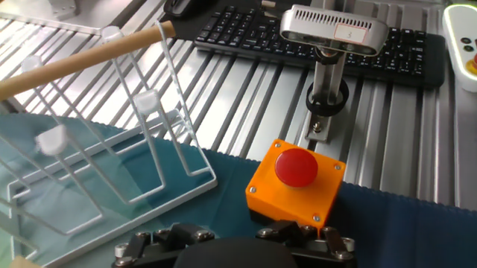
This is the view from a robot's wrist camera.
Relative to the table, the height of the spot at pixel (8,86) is 0.18 m.
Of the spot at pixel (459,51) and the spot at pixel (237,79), the spot at pixel (459,51) is higher.
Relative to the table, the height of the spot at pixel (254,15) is 0.02 m.
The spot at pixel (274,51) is 0.02 m above the table.
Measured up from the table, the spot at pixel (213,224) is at 0.00 m.
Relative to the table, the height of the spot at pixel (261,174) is 0.06 m.
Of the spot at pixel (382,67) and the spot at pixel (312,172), the spot at pixel (312,172) is higher.
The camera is 0.36 m above the table.
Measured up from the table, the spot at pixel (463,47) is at 0.03 m.
